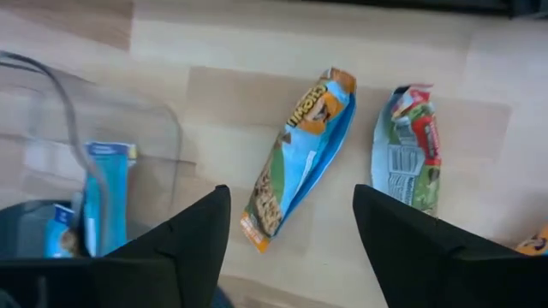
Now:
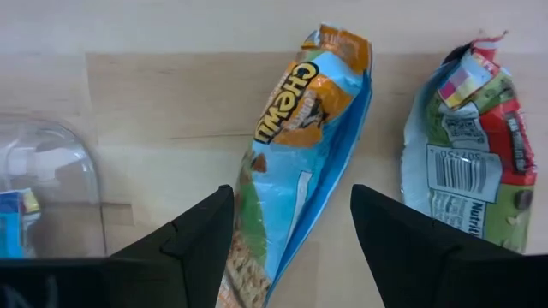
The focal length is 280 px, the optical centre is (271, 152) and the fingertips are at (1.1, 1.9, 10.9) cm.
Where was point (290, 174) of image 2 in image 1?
[304, 148]
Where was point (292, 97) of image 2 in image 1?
[311, 102]
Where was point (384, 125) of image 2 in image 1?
[362, 129]
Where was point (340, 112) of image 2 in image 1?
[336, 114]
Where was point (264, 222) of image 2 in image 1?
[284, 175]
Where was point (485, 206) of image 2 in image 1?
[415, 178]
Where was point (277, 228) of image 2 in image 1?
[292, 181]
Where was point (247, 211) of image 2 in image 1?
[275, 167]
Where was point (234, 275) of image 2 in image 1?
[260, 208]
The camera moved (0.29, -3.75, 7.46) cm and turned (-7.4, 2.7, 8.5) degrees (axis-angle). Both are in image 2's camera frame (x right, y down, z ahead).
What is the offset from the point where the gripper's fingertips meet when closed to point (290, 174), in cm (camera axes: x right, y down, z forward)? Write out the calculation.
Same point in image 1: (304, 148)
Lens distortion: small
Without the rotation = (304, 148) rotated by (7.4, -2.7, -8.5) degrees = (287, 108)
Parallax in y = 108 − 174 = -66 px
Pixels from centre = 108 − 152 = -44 px
Depth = (focal length × move down − pixels from centre × move ahead) / parallax = (280 × (-3.75) − (-44) × 7.46) / (-66) = (-1050 − (-328.24)) / (-66) = -721.76 / (-66) = 10.9 cm
Right of the camera = (x − centre x) × depth / focal length = (290 − 271) × 10.9 / 280 = 0.7 cm
Down from the camera = (y − centre y) × depth / focal length = (174 − 152) × 10.9 / 280 = 0.9 cm
Offset = (right, down, depth) − fingertips = (0.7, 0.9, 10.9) − (1.1, 1.9, 10.9) = (-0.4, -1.0, 0.0) cm
Would closing now pinch that exact spot? yes
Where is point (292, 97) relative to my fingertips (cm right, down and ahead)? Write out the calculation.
Same point in image 1: (311, 102)
Lens distortion: small
Without the rotation = (311, 102) rotated by (7.4, -2.7, -8.5) degrees = (288, 59)
Parallax in y = 59 − 97 = -38 px
Pixels from centre = 59 − 152 = -93 px
Depth = (focal length × move down − pixels from centre × move ahead) / parallax = (280 × (-3.75) − (-93) × 7.46) / (-38) = (-1050 − (-693.78)) / (-38) = -356.22 / (-38) = 9.4 cm
Right of the camera = (x − centre x) × depth / focal length = (292 − 271) × 9.4 / 280 = 0.7 cm
Down from the camera = (y − centre y) × depth / focal length = (97 − 152) × 9.4 / 280 = -1.8 cm
Offset = (right, down, depth) − fingertips = (0.7, -1.8, 9.4) − (1.1, 1.9, 10.9) = (-0.4, -3.7, -1.5) cm
Would closing now pinch that exact spot? no
